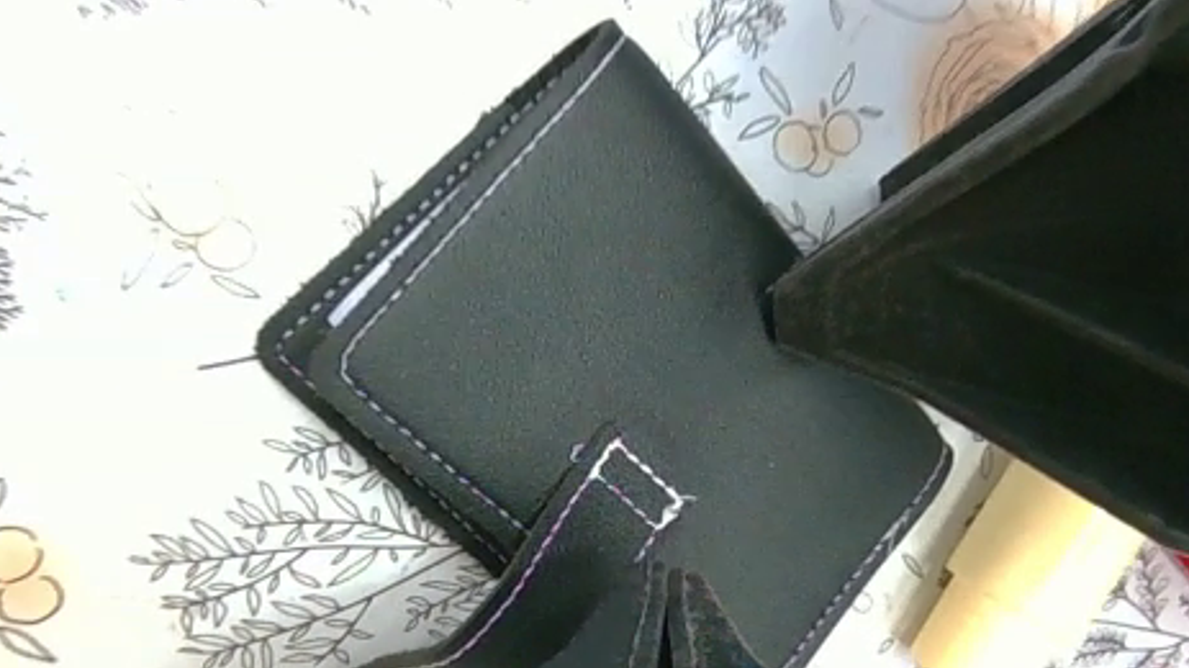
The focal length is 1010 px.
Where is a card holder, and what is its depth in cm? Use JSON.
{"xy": [568, 283], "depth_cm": 16.0}
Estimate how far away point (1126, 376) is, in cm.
13.5
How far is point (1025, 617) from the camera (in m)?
0.204
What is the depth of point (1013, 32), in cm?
20.3
